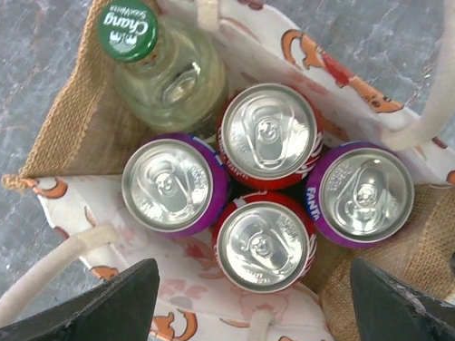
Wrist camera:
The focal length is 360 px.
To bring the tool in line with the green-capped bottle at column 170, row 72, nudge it left.
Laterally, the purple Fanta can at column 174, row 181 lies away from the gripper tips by 2 inches left.
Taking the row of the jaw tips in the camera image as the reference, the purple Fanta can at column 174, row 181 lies above it.
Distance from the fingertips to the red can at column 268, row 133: 3 inches.
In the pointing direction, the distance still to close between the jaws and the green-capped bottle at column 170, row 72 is 4 inches.
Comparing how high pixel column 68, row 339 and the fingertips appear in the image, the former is lower.
